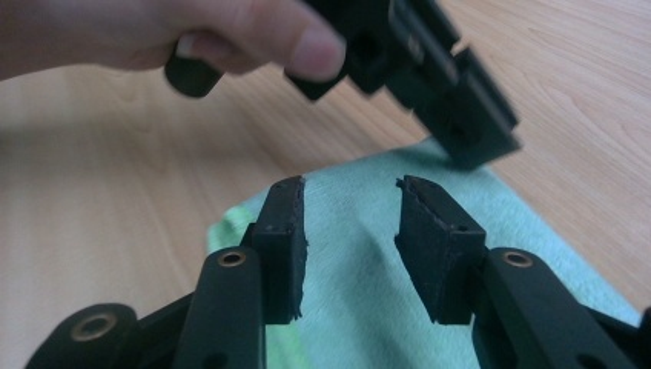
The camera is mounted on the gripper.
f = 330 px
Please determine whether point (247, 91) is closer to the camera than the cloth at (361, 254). No
